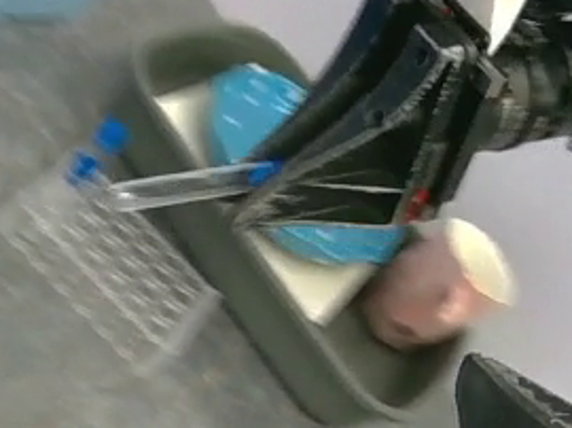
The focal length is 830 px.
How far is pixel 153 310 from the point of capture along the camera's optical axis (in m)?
0.541

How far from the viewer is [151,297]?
54.7 cm

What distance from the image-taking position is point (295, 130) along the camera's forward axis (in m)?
0.381

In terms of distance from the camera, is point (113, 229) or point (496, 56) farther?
point (113, 229)

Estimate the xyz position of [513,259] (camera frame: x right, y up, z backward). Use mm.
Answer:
(218, -45, -815)

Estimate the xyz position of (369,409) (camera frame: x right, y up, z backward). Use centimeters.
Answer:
(5.8, -13.7, -57.6)

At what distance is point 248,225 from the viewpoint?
1.265 ft

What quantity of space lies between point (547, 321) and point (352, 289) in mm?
234

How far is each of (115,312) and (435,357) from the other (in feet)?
0.966

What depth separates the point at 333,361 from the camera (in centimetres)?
56.5

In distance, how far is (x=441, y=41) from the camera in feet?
1.128

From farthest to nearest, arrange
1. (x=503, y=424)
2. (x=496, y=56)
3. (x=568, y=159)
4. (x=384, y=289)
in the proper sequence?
(x=568, y=159), (x=384, y=289), (x=496, y=56), (x=503, y=424)

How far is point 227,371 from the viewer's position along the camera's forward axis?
563 mm

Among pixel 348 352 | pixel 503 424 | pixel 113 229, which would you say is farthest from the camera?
pixel 348 352

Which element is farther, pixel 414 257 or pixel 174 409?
pixel 414 257

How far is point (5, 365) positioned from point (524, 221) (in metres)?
0.534

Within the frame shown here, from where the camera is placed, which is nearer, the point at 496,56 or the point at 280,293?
the point at 496,56

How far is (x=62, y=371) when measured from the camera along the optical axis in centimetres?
45.9

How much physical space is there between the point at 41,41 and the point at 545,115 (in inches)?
14.99

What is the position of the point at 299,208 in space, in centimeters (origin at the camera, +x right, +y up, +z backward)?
(0.6, 0.2, -38.6)

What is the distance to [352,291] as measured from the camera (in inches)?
28.92

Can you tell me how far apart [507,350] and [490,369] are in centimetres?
72.6

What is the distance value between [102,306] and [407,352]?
1.034 feet
